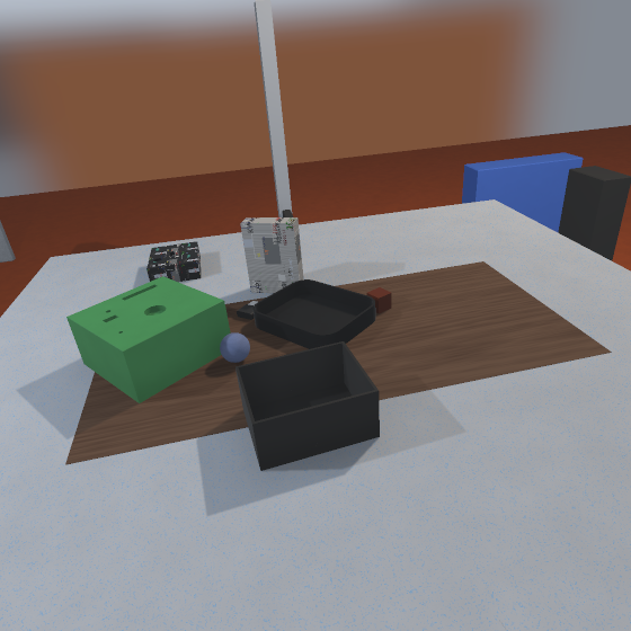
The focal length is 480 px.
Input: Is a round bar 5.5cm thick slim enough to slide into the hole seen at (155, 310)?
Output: No
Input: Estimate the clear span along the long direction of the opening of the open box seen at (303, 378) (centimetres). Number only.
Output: 12.2
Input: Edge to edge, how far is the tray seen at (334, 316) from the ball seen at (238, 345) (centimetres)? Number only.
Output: 5.4
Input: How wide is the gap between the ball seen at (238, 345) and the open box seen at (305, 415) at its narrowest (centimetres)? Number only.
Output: 8.6
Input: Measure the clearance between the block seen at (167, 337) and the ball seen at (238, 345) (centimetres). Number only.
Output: 0.8
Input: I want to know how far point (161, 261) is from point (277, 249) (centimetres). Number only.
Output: 25.3
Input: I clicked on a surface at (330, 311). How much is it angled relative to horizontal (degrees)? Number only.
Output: 0
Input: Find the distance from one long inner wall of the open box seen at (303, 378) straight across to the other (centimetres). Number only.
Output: 9.4
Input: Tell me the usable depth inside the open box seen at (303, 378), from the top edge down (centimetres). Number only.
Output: 5.8
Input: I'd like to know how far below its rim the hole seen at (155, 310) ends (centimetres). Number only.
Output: 0.8
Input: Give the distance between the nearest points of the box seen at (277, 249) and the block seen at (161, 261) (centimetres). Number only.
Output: 12.0
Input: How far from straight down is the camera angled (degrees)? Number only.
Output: 61
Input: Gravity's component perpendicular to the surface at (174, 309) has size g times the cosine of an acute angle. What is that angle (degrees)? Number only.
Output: 0
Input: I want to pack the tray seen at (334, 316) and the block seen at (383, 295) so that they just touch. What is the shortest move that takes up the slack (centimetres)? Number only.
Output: 0.7
